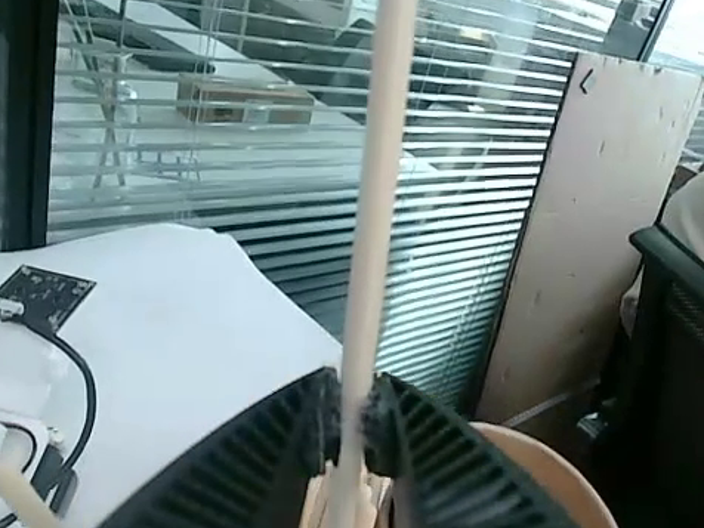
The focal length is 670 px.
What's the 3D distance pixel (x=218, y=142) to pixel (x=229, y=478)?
700 mm.
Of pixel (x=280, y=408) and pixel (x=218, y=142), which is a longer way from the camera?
Pixel (x=218, y=142).
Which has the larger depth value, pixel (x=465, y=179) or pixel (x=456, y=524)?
Pixel (x=465, y=179).
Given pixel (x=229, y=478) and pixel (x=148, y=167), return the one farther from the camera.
Pixel (x=148, y=167).
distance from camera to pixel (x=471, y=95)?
992 mm.
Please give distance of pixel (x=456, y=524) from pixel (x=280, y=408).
41 mm.
